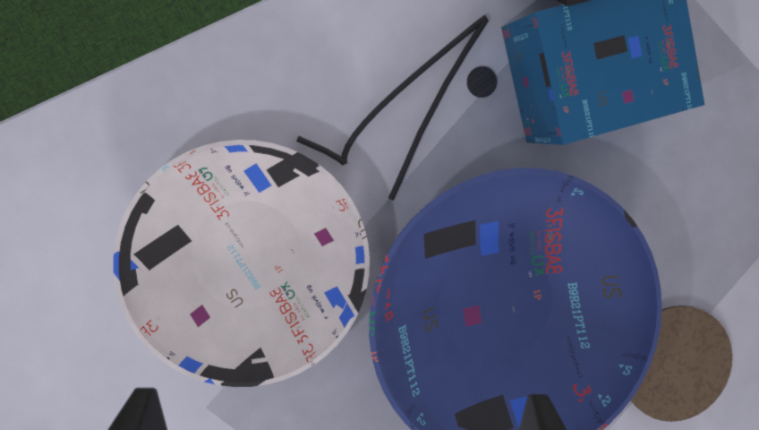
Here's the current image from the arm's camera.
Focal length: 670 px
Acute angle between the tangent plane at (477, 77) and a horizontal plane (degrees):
0
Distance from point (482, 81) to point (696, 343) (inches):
10.7
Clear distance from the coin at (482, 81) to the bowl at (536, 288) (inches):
2.6
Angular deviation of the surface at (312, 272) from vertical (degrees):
57
